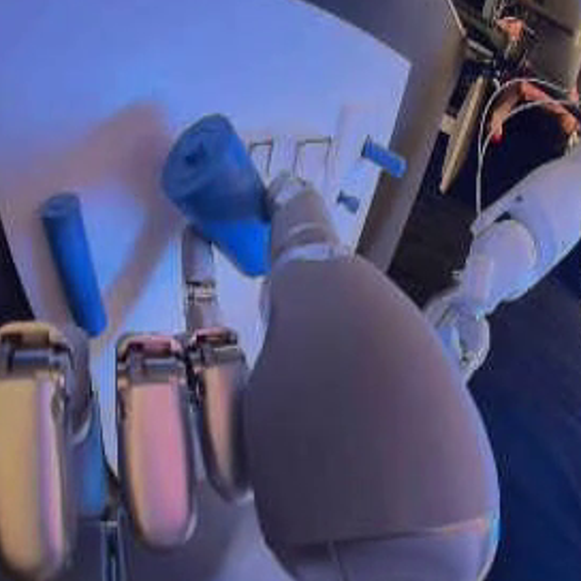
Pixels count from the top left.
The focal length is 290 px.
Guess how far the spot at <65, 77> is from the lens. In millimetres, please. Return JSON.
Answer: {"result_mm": 65}
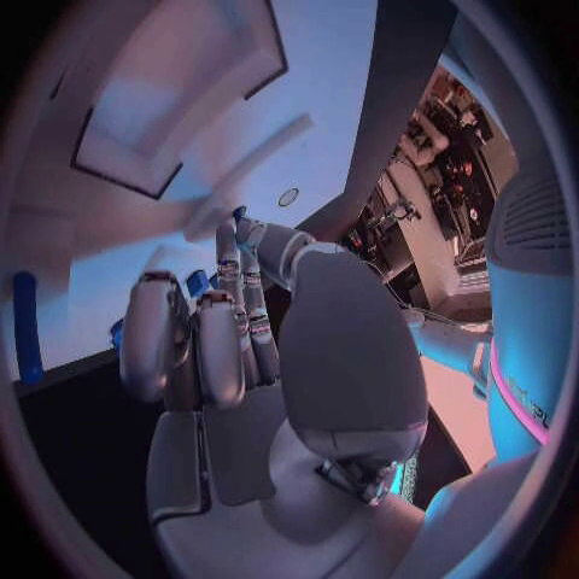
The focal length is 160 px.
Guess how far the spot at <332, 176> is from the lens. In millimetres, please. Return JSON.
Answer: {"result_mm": 167}
